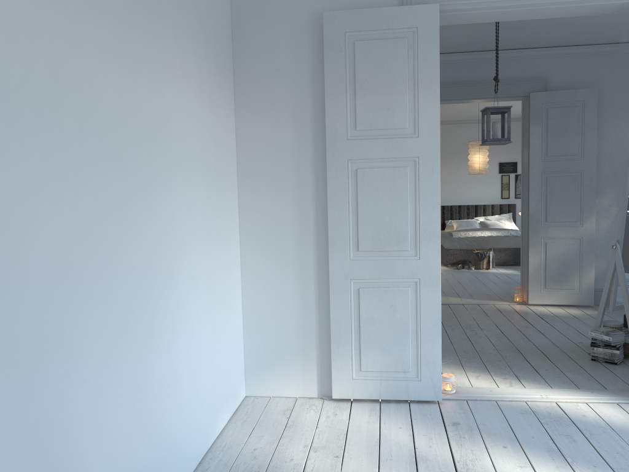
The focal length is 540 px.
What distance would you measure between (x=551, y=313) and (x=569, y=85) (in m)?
2.48

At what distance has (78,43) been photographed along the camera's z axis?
1.65m

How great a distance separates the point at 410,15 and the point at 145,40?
5.44 ft

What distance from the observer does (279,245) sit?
11.2 ft

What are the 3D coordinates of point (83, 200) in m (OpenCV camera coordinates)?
(-0.70, -0.14, 1.66)

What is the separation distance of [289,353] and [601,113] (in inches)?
182

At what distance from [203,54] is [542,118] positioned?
4386mm

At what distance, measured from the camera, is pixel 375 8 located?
3.14m

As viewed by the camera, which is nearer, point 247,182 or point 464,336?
point 247,182

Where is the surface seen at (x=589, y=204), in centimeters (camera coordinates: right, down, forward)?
(296, -44, 586)

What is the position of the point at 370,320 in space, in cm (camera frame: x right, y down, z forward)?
(34, 45, 331)

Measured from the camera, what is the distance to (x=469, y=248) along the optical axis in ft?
31.4

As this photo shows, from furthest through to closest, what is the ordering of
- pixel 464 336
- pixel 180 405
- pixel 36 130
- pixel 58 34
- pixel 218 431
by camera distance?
pixel 464 336
pixel 218 431
pixel 180 405
pixel 58 34
pixel 36 130

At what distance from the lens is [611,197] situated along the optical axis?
19.6ft

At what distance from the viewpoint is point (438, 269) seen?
10.6 ft

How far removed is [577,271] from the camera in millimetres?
5963

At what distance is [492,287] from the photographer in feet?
24.1

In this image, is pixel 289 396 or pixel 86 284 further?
pixel 289 396

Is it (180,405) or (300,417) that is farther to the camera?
(300,417)

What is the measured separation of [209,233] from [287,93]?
1.05 m

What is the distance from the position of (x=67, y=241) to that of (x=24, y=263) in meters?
0.20

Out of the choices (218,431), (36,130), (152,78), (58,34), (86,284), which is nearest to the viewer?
(36,130)

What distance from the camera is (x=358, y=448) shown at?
2.74 m
